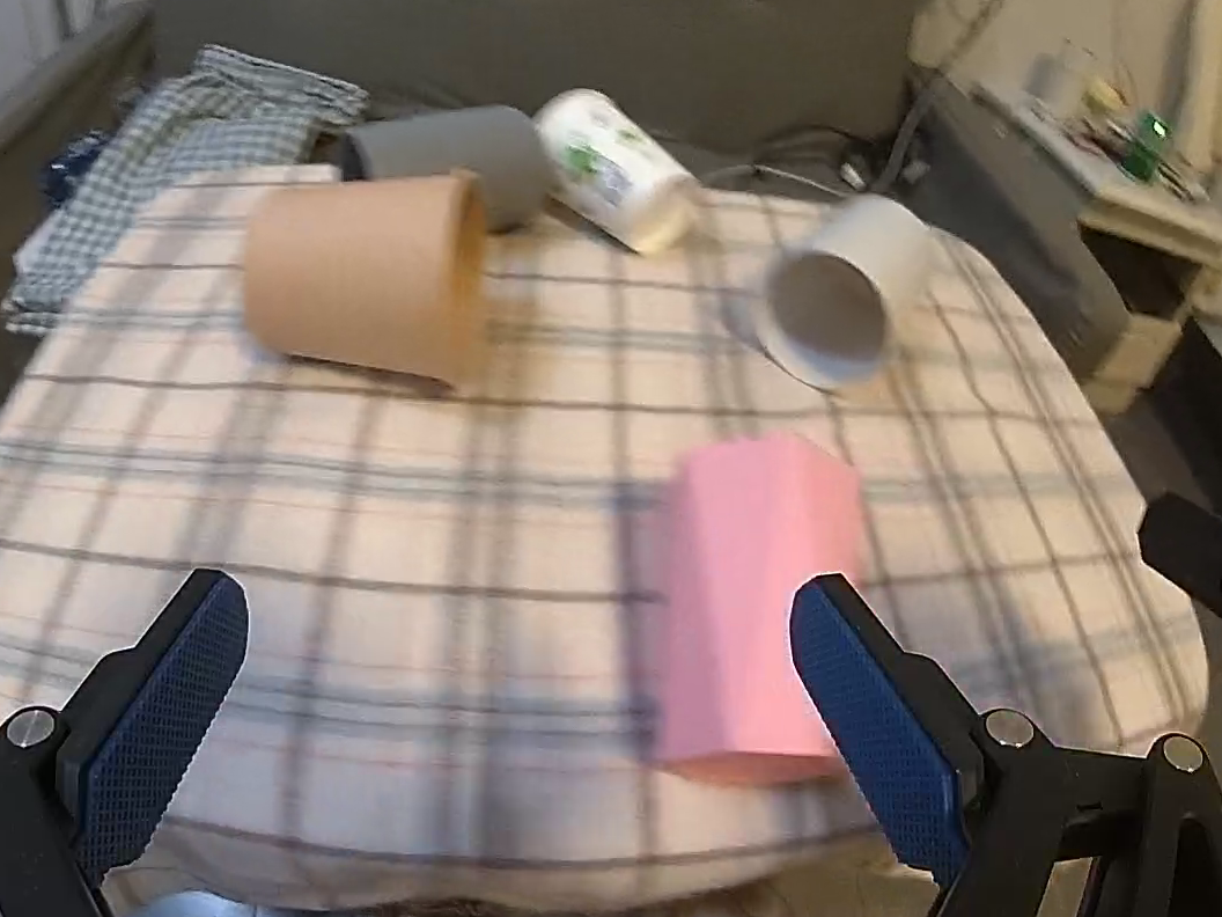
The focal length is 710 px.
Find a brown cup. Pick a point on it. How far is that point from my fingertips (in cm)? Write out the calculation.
Where the fingertips would meet: pixel (515, 567), depth ~ 13.1 cm
Brown cup: pixel (366, 276), depth ~ 25.8 cm
Ahead = object depth - fingertip depth = 25.8 - 13.1 = 12.7 cm
Right of the fingertips ~ -5.5 cm
Down from the fingertips ~ -7.4 cm
Total distance = sqrt(ahead**2 + right**2 + down**2) = sqrt(12.7**2 + (-5.5)**2 + (-7.4)**2) = 15.7 cm
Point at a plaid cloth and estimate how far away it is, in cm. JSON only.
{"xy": [436, 720], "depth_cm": 20.0}
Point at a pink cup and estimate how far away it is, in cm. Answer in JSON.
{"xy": [758, 516], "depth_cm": 19.5}
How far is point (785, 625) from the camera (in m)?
0.174
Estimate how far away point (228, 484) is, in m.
0.259
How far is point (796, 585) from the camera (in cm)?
18.0
